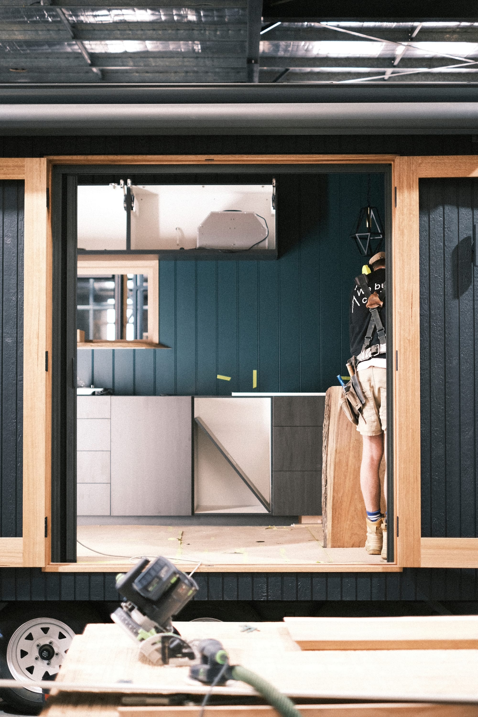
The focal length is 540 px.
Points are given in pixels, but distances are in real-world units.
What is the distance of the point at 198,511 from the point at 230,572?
1861 millimetres

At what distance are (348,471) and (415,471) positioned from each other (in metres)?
0.81

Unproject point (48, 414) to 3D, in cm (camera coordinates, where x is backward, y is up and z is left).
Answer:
(-263, -27, 93)

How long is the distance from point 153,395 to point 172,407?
18.2 inches

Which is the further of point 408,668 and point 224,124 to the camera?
point 224,124

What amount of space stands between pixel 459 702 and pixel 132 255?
4.01 m

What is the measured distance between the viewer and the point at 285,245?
486 cm

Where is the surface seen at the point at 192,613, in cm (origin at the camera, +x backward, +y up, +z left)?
(-274, -130, 24)

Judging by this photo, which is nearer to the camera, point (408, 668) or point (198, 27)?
point (408, 668)

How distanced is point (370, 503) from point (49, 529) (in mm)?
1737

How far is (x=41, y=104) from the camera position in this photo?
8.08ft

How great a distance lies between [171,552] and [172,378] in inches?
83.5

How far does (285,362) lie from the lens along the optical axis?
16.1ft

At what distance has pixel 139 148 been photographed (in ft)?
8.83

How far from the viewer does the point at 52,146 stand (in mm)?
2678

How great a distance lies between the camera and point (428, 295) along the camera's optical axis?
2643 mm

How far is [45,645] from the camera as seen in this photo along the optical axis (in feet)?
8.86

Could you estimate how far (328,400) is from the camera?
3.49 meters

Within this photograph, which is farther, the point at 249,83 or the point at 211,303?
the point at 211,303

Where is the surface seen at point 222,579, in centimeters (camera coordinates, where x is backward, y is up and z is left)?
(-260, -107, 8)

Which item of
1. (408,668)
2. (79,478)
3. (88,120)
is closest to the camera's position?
(408,668)

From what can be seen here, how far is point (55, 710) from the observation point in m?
1.18

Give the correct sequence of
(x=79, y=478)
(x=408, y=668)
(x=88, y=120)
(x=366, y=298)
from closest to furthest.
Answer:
(x=408, y=668) → (x=88, y=120) → (x=366, y=298) → (x=79, y=478)
